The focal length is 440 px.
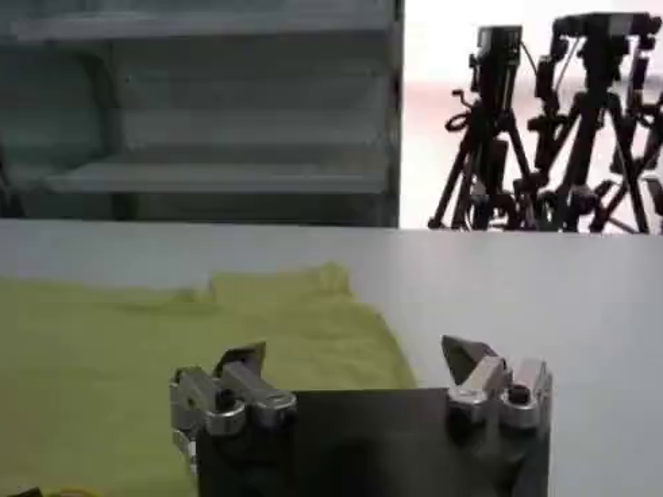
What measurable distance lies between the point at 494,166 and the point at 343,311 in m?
0.77

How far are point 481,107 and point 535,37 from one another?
51.0 cm

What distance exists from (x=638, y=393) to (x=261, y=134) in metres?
1.26

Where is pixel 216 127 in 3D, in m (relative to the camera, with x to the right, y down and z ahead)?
(-0.362, -0.382, 1.409)

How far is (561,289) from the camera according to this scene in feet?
1.46

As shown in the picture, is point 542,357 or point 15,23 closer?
point 542,357

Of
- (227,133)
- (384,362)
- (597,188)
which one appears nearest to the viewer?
(384,362)

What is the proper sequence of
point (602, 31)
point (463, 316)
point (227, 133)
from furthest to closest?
point (227, 133), point (602, 31), point (463, 316)

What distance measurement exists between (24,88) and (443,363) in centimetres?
124.0

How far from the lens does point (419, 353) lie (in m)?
0.36

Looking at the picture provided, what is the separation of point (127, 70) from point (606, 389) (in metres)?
1.50

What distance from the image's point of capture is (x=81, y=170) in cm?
122.8

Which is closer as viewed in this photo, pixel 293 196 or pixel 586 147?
pixel 586 147

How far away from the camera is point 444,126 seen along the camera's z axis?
134.7cm

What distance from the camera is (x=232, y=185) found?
3.629 feet

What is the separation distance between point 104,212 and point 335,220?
2.467ft

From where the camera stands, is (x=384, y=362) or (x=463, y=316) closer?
(x=384, y=362)

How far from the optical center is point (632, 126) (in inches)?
46.23

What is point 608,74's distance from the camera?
1.07 metres

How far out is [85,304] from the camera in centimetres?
44.2

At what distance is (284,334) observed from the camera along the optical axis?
387mm

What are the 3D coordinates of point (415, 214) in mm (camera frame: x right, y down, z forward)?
(281, -115, 1474)

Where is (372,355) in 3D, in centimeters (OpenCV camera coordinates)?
(3.3, 8.7, 35.5)
